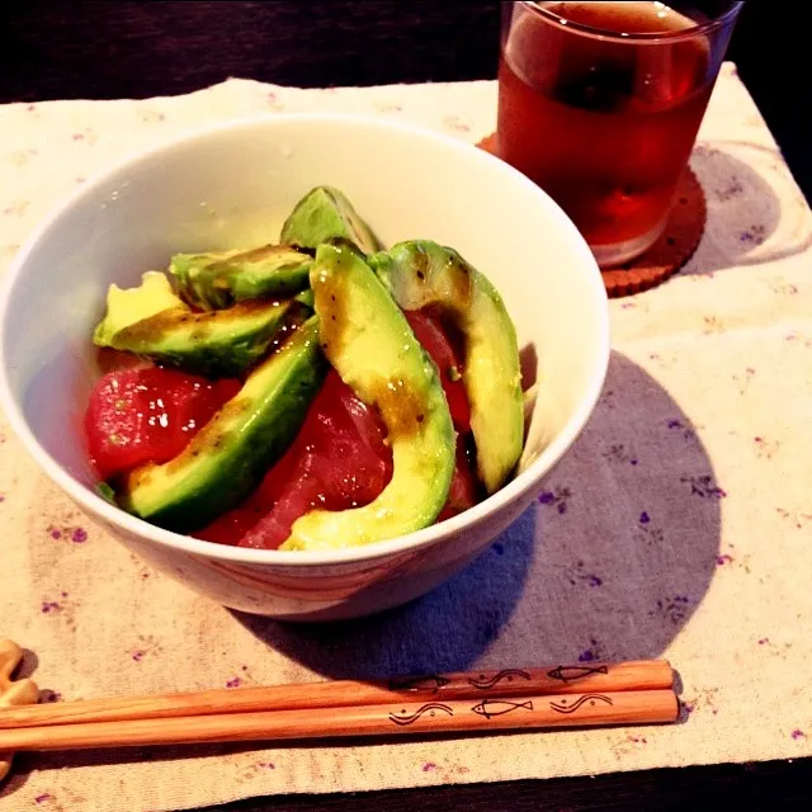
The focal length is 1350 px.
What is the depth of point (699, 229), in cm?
47.1
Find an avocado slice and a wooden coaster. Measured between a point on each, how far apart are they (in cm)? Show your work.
Avocado slice: pixel (385, 388), depth ≈ 30.1 cm
Wooden coaster: pixel (662, 248), depth ≈ 46.3 cm
Gap across the image ≈ 10.6 cm
Depth gap = 46.3 − 30.1 = 16.2 cm
Distance = √(gap across the image² + depth gap²) = √(10.6² + 16.2²) = 19.4 cm
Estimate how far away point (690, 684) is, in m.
0.340
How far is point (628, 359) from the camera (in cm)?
42.2
